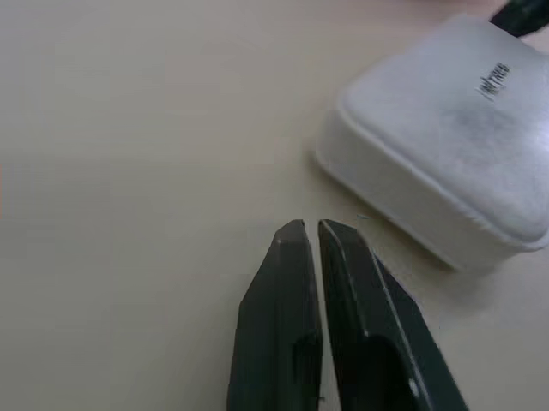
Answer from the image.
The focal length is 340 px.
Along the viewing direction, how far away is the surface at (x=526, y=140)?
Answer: About 11.8 centimetres.
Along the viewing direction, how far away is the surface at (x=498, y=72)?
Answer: About 14.0 centimetres.
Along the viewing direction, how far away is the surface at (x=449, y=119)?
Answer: About 11.6 centimetres.
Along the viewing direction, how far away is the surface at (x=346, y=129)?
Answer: About 11.4 centimetres.
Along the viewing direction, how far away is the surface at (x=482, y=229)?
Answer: About 10.4 centimetres.
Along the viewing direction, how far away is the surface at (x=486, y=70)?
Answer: About 13.9 centimetres.
